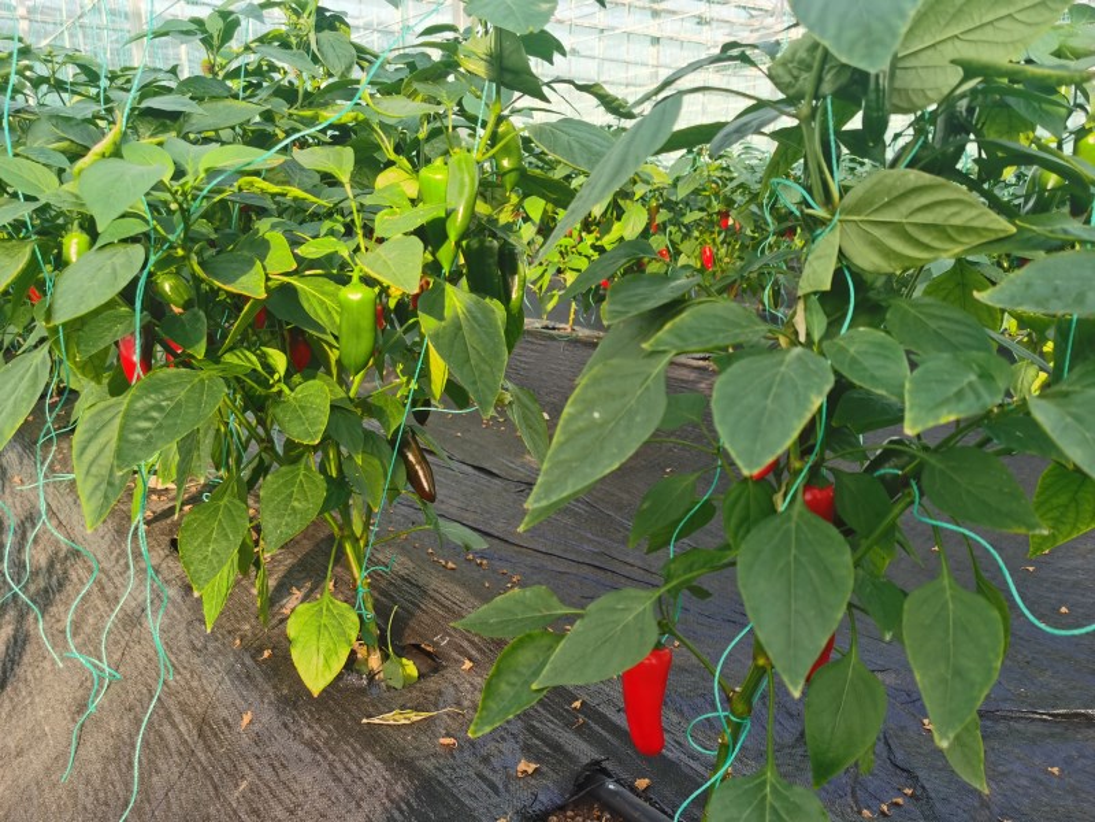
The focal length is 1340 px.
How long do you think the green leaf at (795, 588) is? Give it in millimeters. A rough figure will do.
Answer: 116 millimetres.
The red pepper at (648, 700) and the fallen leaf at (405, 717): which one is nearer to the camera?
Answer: The red pepper.
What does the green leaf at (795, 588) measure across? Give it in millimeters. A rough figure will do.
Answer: 67 millimetres.
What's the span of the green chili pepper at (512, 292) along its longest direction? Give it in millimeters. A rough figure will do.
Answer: 104 millimetres.
